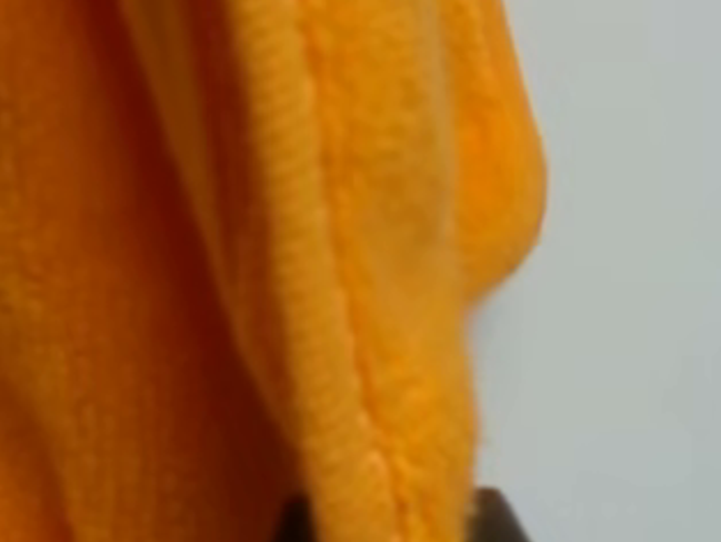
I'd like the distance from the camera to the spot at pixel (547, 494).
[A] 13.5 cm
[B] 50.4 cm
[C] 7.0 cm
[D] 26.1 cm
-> D
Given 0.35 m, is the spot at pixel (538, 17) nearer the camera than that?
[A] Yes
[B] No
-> A
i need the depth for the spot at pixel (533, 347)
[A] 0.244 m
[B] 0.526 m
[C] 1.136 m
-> A
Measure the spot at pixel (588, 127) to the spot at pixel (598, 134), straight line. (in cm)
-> 0.3 cm
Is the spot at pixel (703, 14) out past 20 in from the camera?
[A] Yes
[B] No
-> B
